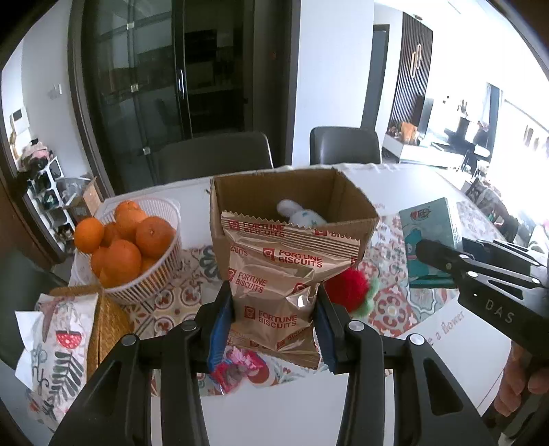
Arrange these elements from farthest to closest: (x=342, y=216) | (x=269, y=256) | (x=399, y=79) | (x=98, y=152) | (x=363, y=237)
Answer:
(x=399, y=79)
(x=98, y=152)
(x=342, y=216)
(x=363, y=237)
(x=269, y=256)

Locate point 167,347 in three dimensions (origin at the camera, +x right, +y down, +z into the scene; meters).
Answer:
(-0.038, 0.041, 0.062)

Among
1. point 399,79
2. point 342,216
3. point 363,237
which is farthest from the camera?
point 399,79

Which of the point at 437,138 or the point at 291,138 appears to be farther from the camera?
the point at 437,138

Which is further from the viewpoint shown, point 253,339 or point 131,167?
point 131,167

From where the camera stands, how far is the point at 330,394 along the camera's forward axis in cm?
23.2

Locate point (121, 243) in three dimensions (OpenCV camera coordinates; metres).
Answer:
(-0.237, 0.016, 0.271)

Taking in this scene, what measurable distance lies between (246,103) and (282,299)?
1667 millimetres

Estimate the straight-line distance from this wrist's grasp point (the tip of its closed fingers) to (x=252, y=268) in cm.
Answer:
3.6

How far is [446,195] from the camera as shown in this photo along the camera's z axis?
0.64m

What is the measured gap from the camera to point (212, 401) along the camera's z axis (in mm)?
222

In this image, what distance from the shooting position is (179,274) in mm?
379

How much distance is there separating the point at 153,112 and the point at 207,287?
139.8 cm

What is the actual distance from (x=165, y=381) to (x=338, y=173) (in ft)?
1.29

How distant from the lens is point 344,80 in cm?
118.3

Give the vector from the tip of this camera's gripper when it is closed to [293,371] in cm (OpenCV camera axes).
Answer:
(3.1, 16.8, 13.2)

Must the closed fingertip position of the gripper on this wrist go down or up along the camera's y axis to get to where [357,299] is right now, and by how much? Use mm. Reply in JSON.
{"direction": "down", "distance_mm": 67}

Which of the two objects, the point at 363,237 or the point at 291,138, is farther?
the point at 291,138

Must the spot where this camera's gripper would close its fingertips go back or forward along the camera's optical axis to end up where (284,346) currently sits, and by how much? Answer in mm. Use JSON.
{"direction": "back", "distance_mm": 32}

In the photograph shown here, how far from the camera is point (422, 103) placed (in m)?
2.08

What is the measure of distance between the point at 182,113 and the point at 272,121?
71.4cm

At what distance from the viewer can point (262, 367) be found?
26.5 centimetres

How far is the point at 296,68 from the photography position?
42.37 inches

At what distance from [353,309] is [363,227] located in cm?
13.1

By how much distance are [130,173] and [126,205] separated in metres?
1.34

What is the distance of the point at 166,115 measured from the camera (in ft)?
3.84

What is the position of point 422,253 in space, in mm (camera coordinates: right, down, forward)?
(119, 16, 136)
